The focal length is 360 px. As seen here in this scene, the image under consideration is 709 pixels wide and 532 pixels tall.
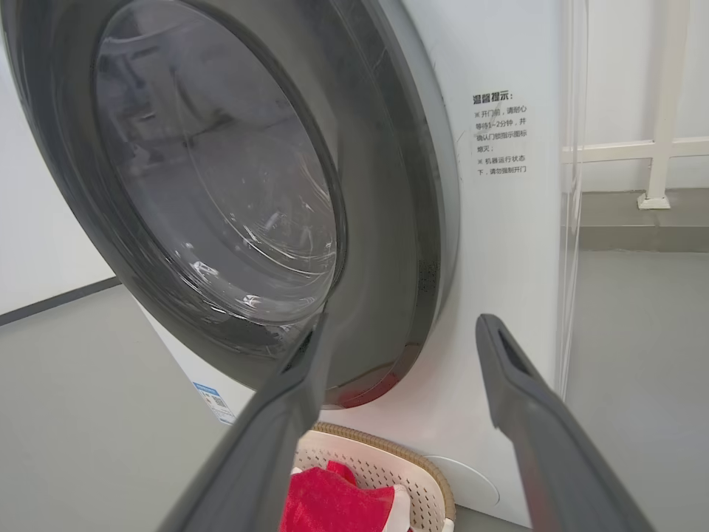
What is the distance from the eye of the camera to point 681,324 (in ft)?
2.089

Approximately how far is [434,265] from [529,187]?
7.6 cm

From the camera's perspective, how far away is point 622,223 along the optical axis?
85.7cm

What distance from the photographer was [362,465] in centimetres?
47.4

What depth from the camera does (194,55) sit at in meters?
0.299

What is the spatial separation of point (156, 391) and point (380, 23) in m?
0.977

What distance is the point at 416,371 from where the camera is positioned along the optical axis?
0.355 meters

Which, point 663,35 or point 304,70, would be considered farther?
point 663,35

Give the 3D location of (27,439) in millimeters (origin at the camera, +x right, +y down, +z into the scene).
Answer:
(-762, 404, 887)

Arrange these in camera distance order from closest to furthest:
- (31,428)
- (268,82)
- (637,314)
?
1. (268,82)
2. (637,314)
3. (31,428)

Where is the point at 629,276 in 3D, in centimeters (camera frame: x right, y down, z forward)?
(64.3, 2.6, 78.5)

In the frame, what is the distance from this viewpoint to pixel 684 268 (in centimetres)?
76.0

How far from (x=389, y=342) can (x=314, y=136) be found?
165 millimetres

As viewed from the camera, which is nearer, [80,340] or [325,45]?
[325,45]

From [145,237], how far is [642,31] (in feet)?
3.715

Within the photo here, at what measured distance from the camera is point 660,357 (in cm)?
59.4

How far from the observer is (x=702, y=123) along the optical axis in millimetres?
823
